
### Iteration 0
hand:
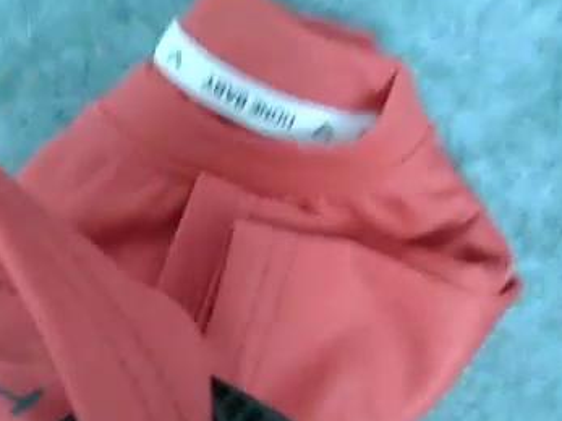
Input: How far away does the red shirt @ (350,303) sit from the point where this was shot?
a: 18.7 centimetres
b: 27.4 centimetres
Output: a
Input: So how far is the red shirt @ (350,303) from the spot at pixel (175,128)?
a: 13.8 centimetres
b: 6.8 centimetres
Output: b

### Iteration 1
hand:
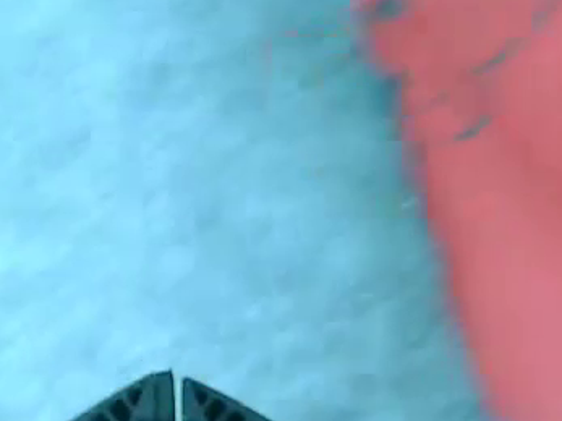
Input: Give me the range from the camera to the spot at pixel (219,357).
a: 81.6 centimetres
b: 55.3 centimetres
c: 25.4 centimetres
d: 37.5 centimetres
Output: c
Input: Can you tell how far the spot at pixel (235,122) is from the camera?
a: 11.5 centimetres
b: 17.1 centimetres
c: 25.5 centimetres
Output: c
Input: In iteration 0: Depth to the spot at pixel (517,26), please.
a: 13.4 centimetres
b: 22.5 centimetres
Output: b

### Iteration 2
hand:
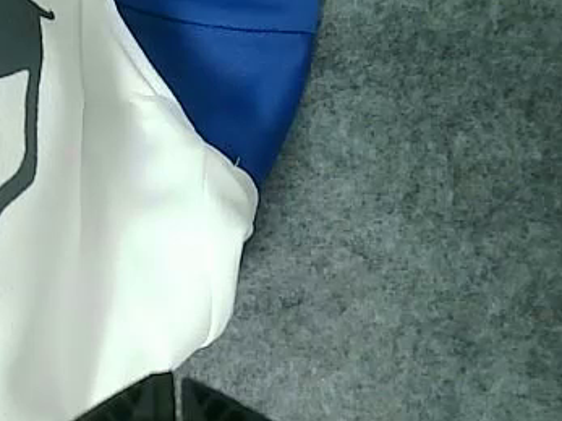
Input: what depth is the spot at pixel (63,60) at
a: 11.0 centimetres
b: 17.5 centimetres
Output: b

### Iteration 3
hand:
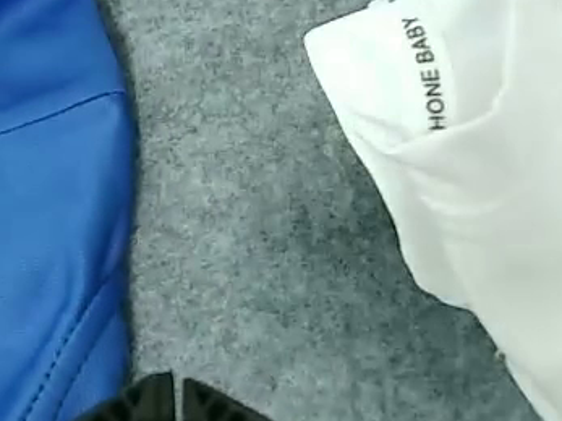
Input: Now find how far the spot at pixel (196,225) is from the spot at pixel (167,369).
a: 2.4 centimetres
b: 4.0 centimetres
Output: b
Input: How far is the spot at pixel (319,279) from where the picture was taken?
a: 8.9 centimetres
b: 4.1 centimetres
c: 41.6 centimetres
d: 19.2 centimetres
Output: d
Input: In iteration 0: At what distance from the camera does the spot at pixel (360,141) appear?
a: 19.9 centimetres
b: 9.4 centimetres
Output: a
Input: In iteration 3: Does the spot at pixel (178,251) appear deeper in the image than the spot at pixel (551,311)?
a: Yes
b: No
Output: a
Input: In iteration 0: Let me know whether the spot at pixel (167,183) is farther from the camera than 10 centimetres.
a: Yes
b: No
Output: a
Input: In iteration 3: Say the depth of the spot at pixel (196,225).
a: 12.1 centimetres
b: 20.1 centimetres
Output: b
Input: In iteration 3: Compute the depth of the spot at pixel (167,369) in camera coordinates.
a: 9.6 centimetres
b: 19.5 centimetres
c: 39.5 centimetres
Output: b
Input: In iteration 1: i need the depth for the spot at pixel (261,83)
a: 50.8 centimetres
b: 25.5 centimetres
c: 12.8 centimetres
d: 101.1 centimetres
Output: b
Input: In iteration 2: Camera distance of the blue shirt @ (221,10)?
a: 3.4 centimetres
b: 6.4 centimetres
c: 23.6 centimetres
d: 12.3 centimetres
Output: c
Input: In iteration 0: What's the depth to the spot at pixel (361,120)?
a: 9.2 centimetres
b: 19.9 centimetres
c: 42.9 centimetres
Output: b
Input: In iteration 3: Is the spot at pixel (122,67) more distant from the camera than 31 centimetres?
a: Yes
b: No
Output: b
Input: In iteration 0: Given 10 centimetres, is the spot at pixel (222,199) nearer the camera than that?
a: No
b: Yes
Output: a
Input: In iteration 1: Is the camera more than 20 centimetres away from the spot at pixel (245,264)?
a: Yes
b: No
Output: a
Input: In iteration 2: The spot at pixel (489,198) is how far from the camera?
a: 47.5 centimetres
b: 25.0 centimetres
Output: b
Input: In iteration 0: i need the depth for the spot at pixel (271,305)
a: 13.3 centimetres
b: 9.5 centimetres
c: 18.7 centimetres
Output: c
